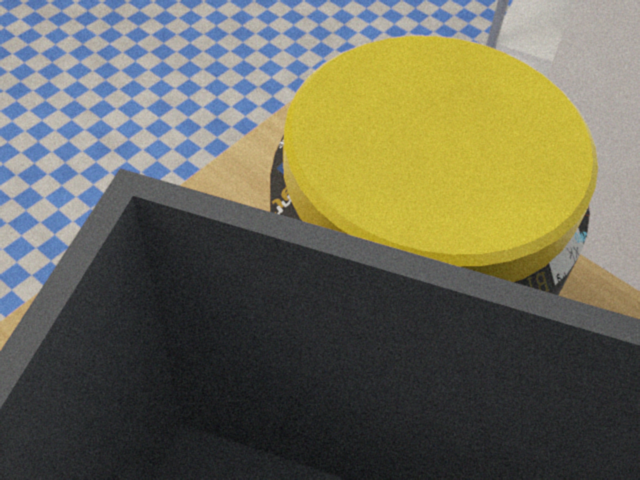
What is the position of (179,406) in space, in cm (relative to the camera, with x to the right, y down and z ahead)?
(-4.5, 5.3, 25.5)

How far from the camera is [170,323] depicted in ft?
0.697

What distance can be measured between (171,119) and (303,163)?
145.3 centimetres

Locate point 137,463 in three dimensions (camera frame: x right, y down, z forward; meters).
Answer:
(-0.052, 0.064, 0.231)

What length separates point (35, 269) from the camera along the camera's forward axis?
4.509ft

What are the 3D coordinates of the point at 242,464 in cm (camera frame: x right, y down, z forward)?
(-2.5, 7.2, 25.8)

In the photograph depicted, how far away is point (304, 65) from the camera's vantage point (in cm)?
172.2

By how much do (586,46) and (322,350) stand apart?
572 mm

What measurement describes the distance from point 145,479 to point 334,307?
0.102 meters

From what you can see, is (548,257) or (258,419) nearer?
(548,257)

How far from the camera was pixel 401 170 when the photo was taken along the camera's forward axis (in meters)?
0.200

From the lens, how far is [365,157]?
20.2 centimetres

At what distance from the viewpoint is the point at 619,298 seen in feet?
1.011

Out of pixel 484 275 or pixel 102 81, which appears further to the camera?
pixel 102 81

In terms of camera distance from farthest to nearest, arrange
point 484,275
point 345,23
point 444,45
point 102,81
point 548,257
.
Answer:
1. point 345,23
2. point 102,81
3. point 444,45
4. point 548,257
5. point 484,275

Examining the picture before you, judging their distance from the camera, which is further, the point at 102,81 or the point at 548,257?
the point at 102,81

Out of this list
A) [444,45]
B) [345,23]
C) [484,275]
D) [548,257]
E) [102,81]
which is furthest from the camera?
[345,23]

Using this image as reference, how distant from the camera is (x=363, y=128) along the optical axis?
20.8 centimetres

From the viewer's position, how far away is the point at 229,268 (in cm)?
18.2

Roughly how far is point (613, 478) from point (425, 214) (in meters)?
0.082

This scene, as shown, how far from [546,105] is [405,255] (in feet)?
0.254

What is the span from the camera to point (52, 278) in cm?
15.8

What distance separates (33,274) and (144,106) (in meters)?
0.437
